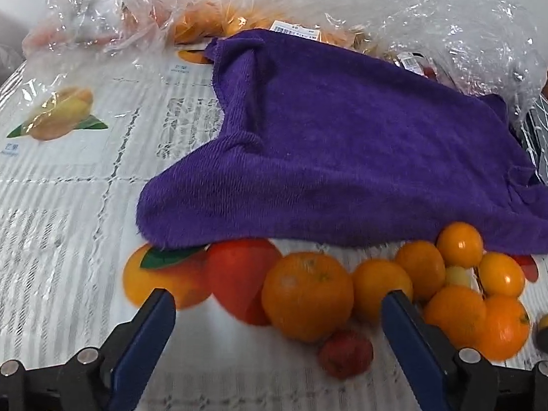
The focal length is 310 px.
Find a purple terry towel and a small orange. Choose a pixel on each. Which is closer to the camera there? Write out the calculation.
Purple terry towel: at (339, 146), depth ≈ 22.6 cm
Small orange: at (306, 291), depth ≈ 12.2 cm
Compare the depths: 12.2 < 22.6
Closer to the camera: small orange
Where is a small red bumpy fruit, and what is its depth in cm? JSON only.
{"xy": [347, 352], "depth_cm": 11.9}
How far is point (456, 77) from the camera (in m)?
0.349
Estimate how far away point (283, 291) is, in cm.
12.3
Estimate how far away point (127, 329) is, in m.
0.081
